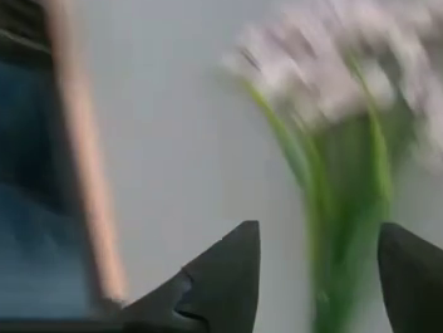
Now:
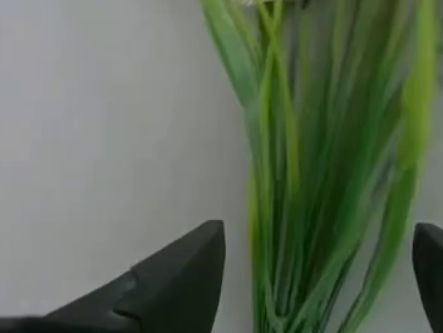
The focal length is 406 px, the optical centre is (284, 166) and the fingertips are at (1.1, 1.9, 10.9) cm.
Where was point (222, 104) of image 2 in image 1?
[290, 187]
